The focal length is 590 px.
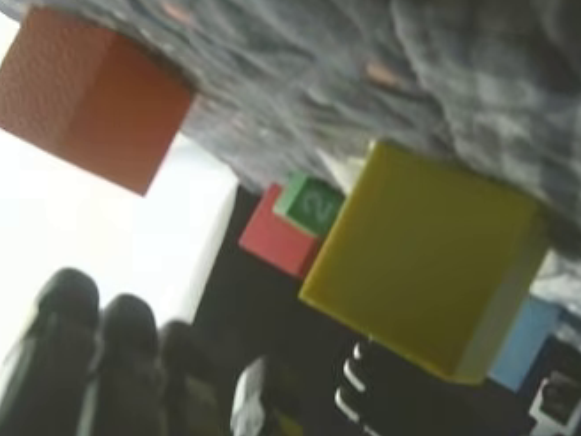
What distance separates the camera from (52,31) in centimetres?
22.7

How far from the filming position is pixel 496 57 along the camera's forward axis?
0.089m

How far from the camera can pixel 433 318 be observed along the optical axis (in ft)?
0.504

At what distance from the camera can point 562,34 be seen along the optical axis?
81 millimetres

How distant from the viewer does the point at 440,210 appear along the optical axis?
0.519 ft

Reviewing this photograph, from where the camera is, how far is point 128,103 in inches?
9.15

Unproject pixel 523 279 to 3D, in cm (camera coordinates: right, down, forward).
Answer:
(7.0, 1.8, 17.4)

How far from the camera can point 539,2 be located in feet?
0.267

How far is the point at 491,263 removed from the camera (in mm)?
151

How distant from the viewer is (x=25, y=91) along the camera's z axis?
8.88 inches
